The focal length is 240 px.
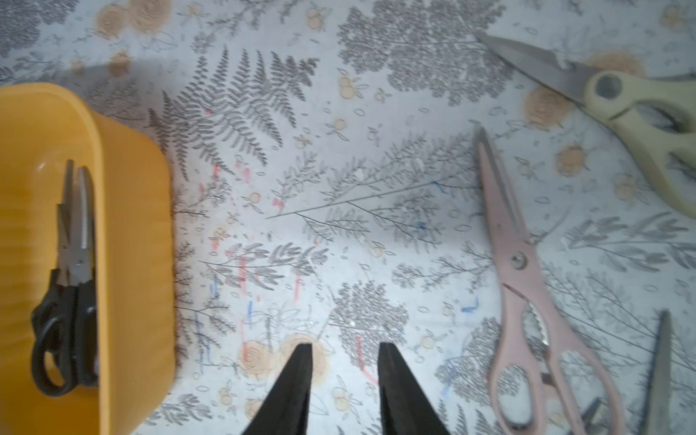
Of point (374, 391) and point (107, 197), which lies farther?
point (374, 391)

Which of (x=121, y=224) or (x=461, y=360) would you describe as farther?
(x=461, y=360)

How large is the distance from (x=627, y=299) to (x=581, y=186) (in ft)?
0.252

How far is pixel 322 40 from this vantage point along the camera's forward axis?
193 millimetres

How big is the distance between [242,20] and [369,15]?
0.105m

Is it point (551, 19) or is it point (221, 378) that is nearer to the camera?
point (551, 19)

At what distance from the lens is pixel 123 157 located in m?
0.158

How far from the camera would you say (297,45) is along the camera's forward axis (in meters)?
0.196

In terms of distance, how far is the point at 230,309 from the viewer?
203mm

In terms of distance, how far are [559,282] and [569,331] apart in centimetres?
3.0

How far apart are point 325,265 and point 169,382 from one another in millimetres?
156

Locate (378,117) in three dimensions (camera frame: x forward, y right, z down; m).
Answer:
(0.187, 0.026, -0.071)

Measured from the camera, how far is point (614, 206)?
0.165m

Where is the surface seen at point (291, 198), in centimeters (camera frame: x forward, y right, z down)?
(19.6, -4.2, -1.4)

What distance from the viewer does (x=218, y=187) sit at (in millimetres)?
205

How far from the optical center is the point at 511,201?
0.169 meters

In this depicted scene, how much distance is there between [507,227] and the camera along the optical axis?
0.167 meters

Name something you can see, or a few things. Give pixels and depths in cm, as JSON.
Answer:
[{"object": "pink scissors", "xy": [523, 270], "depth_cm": 16.4}, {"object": "box", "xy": [132, 225], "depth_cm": 16.3}]
